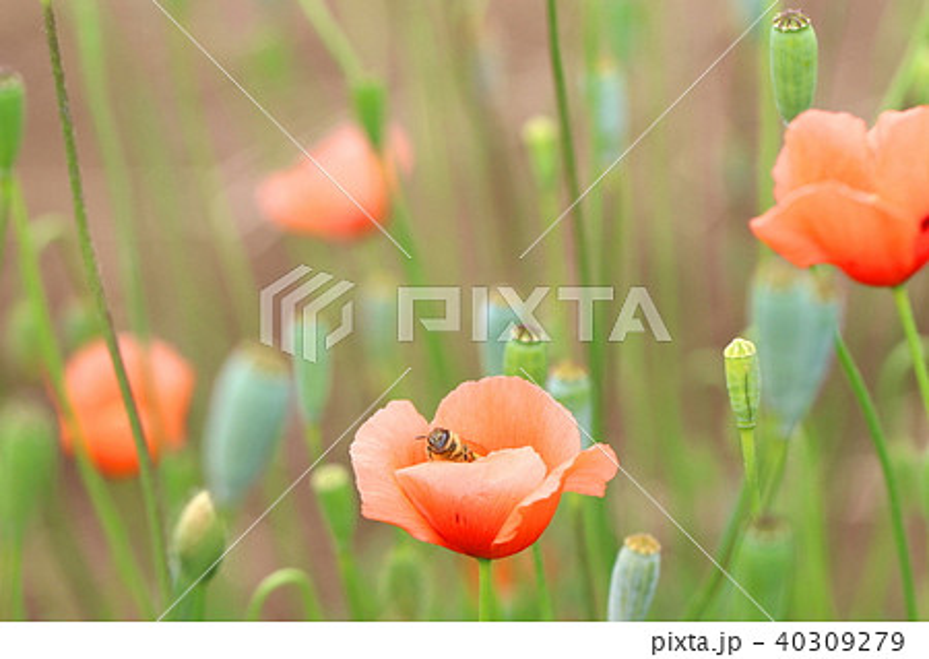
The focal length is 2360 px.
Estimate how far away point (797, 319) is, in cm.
49.0
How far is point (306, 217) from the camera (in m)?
0.73
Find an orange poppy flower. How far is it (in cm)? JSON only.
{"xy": [486, 482], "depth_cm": 42.9}
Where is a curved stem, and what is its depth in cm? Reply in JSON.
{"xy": [884, 467], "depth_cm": 48.7}
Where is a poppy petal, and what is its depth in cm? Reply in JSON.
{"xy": [841, 234], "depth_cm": 45.1}
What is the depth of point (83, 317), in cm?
70.0
